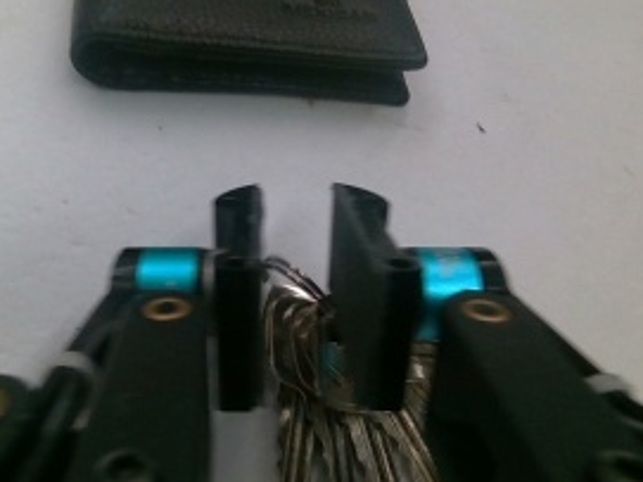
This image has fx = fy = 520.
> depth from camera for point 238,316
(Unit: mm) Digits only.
78
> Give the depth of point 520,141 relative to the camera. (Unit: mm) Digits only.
166
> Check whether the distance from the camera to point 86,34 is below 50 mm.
No
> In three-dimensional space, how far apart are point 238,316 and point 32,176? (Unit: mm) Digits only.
70
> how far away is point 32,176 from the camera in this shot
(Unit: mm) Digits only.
113
